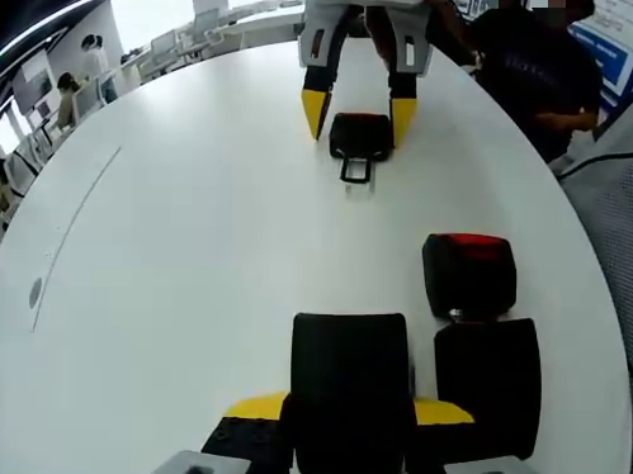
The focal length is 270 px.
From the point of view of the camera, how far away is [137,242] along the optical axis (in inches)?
7.46

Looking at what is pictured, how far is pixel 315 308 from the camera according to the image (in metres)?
0.145

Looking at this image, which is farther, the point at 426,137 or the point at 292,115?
the point at 292,115

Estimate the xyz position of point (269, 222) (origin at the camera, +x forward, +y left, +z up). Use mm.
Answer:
(184, 32, 10)

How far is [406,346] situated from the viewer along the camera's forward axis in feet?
0.328

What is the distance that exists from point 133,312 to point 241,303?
0.285 ft

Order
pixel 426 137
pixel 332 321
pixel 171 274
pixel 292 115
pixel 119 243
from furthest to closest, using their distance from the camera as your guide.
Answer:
pixel 292 115 > pixel 426 137 > pixel 119 243 > pixel 171 274 > pixel 332 321

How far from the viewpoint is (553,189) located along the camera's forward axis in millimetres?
189

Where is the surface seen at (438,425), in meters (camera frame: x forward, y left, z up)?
(0.065, -0.039, -0.061)

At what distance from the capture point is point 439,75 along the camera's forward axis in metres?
0.346

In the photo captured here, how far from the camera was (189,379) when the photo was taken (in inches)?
4.96

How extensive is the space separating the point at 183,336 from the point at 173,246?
71 millimetres

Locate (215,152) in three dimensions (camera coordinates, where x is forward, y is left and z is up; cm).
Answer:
(24.5, 10.1, 8.5)

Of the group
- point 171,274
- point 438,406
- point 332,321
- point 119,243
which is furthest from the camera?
point 119,243

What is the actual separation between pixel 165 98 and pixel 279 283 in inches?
18.43

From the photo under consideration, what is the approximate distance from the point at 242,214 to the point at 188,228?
1.78 inches

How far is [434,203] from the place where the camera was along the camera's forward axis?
183 millimetres

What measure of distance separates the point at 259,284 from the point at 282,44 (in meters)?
0.601

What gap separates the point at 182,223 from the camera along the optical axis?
193 millimetres

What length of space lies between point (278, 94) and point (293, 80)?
0.176 feet

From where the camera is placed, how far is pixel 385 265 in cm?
15.7

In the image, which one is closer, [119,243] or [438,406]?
[438,406]

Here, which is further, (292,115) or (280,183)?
(292,115)
